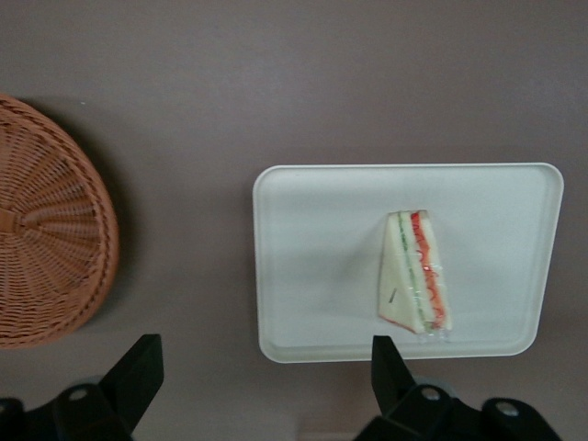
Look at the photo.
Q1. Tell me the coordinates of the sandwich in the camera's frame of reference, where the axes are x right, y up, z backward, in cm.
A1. (13.1, -5.2, -39.2)

